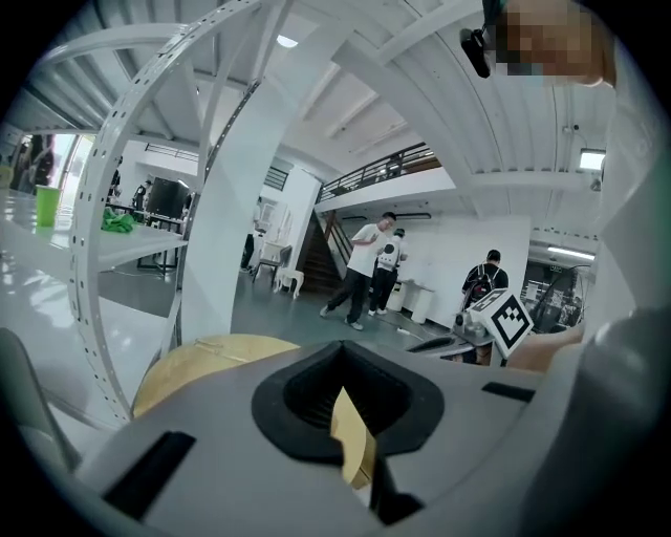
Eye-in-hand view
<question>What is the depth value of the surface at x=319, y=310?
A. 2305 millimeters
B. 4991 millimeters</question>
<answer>A</answer>
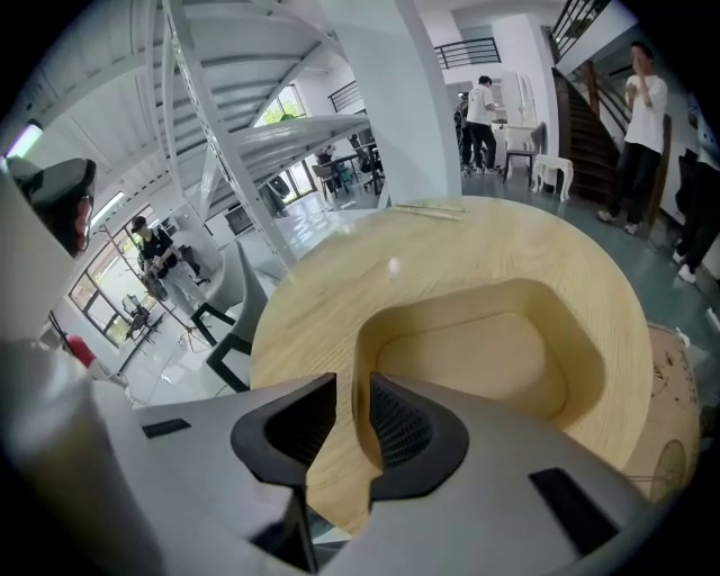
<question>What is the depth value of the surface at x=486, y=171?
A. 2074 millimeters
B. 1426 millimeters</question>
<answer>A</answer>
